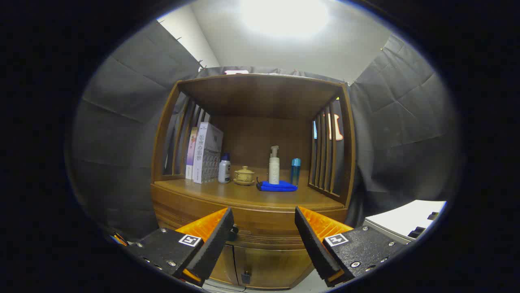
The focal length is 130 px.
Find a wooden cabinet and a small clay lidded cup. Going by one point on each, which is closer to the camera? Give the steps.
Wooden cabinet: at (252, 228), depth ~ 25.8 cm
Small clay lidded cup: at (245, 174), depth ~ 51.1 cm
Compare the depths: 25.8 < 51.1
Closer: wooden cabinet
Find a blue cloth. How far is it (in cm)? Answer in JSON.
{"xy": [278, 186], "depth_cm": 45.8}
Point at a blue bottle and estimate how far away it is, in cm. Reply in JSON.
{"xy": [295, 170], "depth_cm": 53.3}
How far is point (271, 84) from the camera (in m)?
0.362
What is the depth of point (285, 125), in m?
0.662
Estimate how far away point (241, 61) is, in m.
1.779
